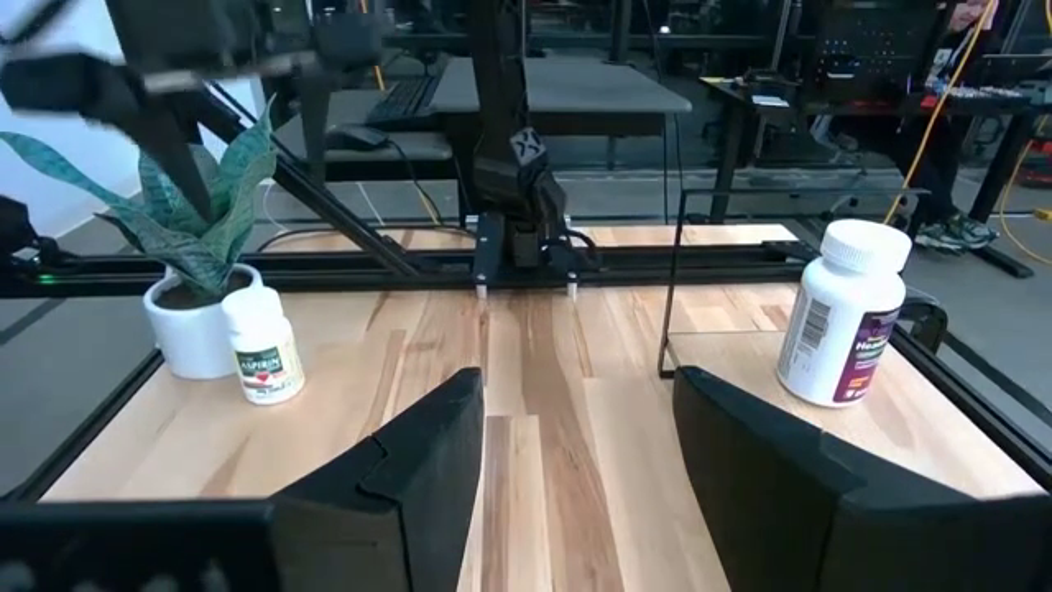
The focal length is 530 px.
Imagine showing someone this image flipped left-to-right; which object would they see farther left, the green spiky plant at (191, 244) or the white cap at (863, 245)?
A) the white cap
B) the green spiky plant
A

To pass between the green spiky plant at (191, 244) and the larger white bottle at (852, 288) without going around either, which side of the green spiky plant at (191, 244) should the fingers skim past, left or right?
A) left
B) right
B

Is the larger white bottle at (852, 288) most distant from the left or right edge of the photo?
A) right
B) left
B

